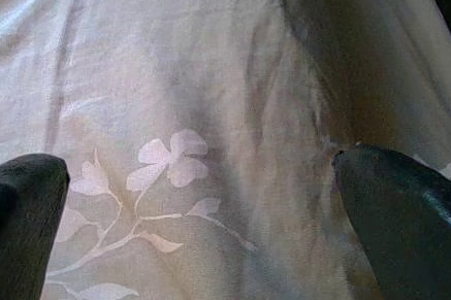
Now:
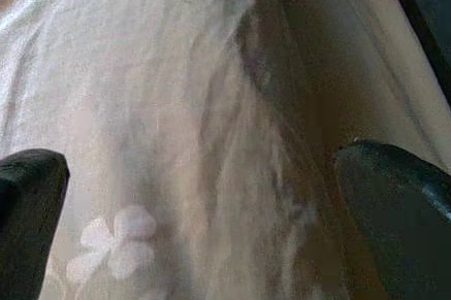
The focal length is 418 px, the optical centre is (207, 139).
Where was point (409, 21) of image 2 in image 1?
out of view
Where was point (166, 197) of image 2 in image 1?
[215, 127]
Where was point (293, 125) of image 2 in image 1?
[329, 75]
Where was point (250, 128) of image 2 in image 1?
[291, 72]
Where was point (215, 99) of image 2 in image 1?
[259, 45]
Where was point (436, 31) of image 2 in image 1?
out of view
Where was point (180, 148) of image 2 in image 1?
[227, 86]
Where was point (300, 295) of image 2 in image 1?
[338, 216]
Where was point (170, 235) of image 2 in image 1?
[220, 158]
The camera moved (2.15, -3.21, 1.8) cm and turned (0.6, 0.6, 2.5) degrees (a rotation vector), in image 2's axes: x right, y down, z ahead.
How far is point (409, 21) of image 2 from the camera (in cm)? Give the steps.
In image 1: out of view, so can't triangulate
Depth by eye ≈ 40.9 cm
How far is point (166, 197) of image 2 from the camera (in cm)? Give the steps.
In image 1: (215, 127)
Lens distortion: small
With the camera's turn undone = (215, 127) rotated by (-0.6, -0.6, -2.5) degrees = (210, 131)
Shift in y = 131 − 197 = -66 px
Pixels from centre = 131 − 139 = -8 px
Depth = (focal length × move down − pixels from centre × move ahead) ÷ shift = (418 × (-3.21) − (-8) × 1.8) ÷ (-66) = (-1341.78 − (-14.4)) ÷ (-66) = -1327.38 ÷ (-66) = 20.1 cm
